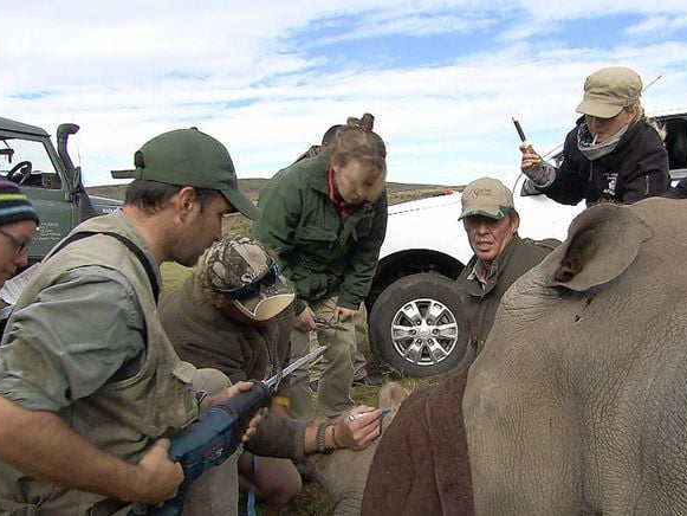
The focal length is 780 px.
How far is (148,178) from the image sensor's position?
9.38 feet

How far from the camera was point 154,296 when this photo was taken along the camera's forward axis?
2.82m

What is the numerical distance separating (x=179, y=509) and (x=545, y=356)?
162cm

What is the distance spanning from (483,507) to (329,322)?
4014mm

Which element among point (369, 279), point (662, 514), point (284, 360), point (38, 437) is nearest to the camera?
point (662, 514)

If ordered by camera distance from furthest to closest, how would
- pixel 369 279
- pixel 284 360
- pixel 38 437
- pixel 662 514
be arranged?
1. pixel 369 279
2. pixel 284 360
3. pixel 38 437
4. pixel 662 514

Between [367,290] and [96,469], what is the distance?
3897 millimetres

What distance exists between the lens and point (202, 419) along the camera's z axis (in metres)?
3.08

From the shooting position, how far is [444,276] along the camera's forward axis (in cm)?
850

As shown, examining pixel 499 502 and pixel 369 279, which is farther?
pixel 369 279

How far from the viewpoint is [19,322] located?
7.76 feet

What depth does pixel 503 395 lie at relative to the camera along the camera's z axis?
231 cm

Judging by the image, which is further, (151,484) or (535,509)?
(151,484)

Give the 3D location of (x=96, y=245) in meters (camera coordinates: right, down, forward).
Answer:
(-0.83, -0.04, 2.65)

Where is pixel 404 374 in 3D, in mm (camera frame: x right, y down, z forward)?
(642, 1215, 8147)

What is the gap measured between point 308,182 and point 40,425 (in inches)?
138

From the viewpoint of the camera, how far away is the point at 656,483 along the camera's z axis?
1990mm

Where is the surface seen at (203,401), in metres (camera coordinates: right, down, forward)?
(-0.61, 0.63, 3.43)

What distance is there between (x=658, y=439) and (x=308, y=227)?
389 centimetres

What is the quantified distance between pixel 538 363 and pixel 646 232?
0.49 metres

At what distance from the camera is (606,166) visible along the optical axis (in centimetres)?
496

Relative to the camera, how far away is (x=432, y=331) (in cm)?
806
